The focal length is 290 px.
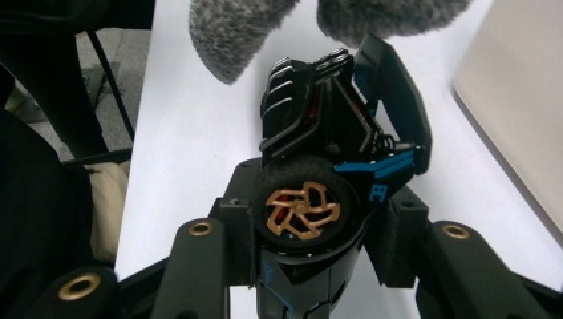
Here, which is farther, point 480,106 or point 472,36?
point 472,36

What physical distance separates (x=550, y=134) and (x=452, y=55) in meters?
0.15

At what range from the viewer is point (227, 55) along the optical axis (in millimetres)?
119

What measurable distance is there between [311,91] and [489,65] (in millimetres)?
216

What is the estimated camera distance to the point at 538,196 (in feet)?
0.64

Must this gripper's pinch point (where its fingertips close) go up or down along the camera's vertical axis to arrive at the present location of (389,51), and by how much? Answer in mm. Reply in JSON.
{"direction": "up", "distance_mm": 33}

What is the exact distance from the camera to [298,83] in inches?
3.09

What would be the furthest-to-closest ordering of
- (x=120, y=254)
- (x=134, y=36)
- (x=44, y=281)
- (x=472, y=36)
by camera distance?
(x=134, y=36) → (x=472, y=36) → (x=44, y=281) → (x=120, y=254)

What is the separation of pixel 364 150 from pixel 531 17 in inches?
7.71

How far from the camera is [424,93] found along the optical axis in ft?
0.89

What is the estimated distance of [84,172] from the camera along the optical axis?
340 mm

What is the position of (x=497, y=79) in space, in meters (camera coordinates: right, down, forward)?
(0.161, -0.060, 0.214)

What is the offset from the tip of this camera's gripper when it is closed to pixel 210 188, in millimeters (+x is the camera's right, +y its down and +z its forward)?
(-62, 15, 103)

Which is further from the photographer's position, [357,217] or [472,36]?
[472,36]

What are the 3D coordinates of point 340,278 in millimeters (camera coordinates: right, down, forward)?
(18, 36, 86)

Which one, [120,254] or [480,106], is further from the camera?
[480,106]

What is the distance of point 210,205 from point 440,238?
6.61 inches

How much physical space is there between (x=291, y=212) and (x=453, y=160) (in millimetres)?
203

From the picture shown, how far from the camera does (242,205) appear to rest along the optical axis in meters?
0.07

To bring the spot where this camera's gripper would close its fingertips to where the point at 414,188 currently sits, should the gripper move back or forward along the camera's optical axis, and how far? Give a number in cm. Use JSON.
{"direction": "forward", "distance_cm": 10.2}

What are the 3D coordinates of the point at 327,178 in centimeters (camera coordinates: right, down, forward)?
(1.2, 0.5, 7.3)

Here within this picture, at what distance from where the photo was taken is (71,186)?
0.29 m

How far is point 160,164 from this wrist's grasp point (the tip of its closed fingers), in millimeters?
156

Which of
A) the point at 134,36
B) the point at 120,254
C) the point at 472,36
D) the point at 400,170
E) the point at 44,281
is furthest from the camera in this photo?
the point at 134,36

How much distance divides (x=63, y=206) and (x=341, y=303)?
0.25 m

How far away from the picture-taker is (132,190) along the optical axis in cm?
21.5

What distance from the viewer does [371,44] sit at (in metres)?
0.08
